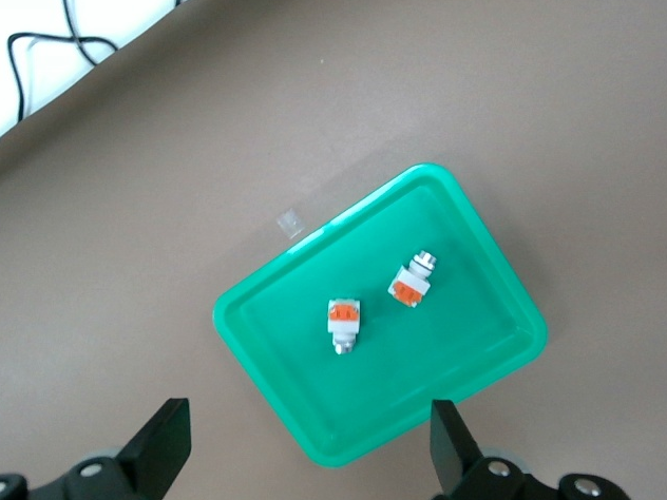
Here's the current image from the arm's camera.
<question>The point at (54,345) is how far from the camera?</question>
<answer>55 cm</answer>
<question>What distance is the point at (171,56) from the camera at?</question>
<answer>48 cm</answer>
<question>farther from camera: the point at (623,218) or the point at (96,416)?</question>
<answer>the point at (96,416)</answer>
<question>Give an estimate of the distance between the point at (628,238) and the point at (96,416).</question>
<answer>72 cm</answer>
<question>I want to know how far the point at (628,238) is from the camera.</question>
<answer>46 cm</answer>
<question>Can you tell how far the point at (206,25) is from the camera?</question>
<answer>47 cm</answer>
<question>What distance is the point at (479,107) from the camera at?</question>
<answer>46 cm</answer>
